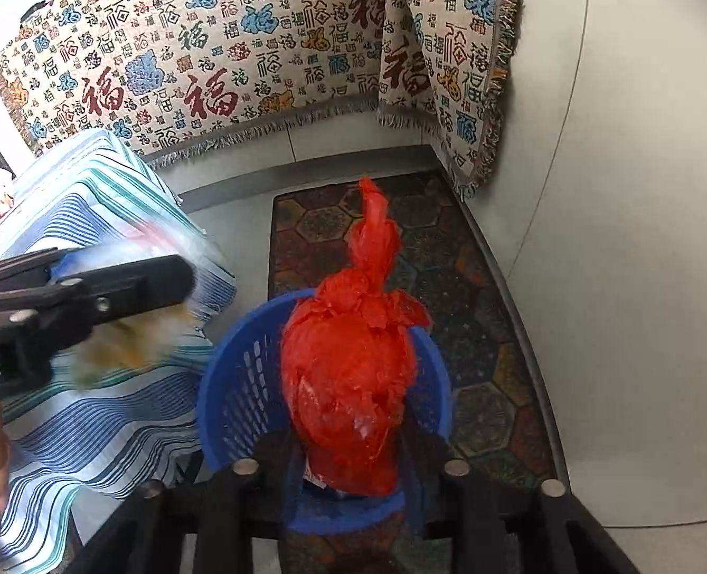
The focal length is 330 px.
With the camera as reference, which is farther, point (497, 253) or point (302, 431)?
point (497, 253)

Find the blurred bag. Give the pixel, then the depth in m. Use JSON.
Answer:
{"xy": [129, 345], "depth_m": 0.247}

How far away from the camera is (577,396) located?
0.31m

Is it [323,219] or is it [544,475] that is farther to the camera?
[323,219]

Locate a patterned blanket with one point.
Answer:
[229,49]

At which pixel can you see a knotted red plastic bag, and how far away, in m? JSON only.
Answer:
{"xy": [350, 366], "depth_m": 0.104}

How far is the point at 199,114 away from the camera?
0.57 m

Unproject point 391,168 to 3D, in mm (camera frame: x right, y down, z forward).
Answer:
(97, -308, 793)

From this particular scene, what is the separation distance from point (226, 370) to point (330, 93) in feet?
1.89

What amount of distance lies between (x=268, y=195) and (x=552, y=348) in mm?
740

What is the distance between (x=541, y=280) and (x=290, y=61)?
0.59m

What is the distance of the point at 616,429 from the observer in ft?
0.75

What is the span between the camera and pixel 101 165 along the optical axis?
236mm

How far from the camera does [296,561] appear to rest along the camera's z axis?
354mm

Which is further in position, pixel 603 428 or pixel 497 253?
pixel 497 253

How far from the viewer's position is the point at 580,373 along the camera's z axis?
0.998 ft

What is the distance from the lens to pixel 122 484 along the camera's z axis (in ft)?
0.69

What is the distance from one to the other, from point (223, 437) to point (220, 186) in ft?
2.18

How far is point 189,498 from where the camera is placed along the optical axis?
0.06 meters

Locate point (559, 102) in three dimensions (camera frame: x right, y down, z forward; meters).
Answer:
(0.217, -0.203, 0.250)
